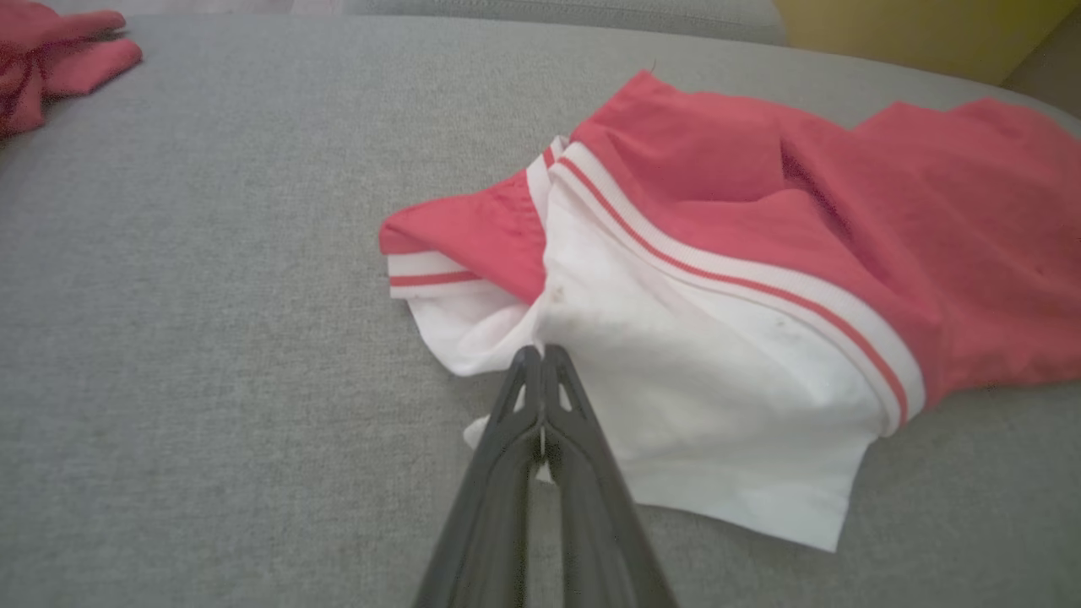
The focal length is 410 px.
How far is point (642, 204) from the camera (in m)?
0.144
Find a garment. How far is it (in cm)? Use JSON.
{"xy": [676, 371], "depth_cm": 11.3}
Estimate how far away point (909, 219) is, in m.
0.157
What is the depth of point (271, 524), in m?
0.115
